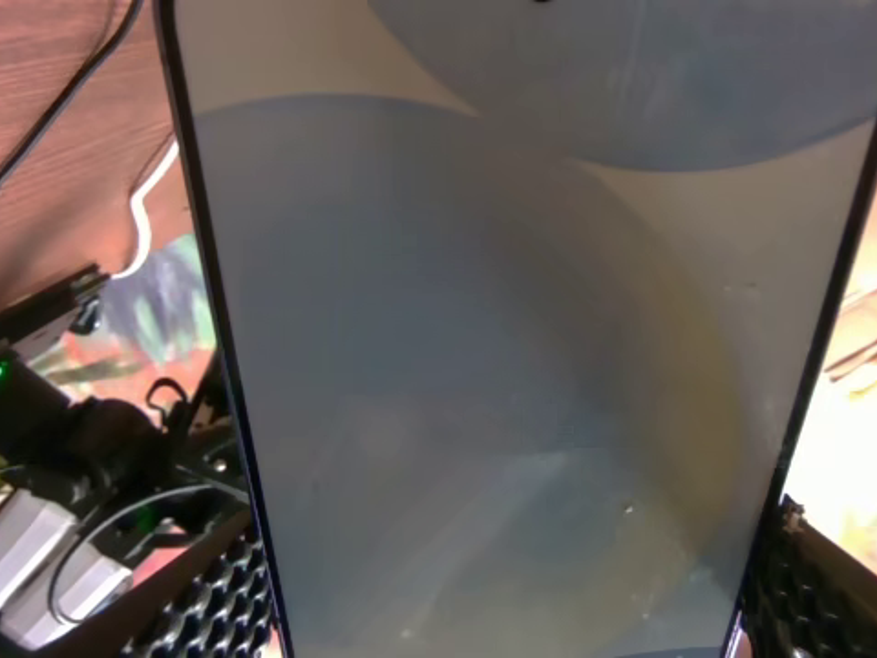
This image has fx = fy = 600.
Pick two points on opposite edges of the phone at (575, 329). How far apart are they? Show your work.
True size ≈ 7.3 cm
Edges: (218, 329), (828, 329)
Apparent size = 828 − 218 = 610 px
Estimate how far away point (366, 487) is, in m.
0.08
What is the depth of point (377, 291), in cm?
6.9
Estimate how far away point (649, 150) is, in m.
0.06
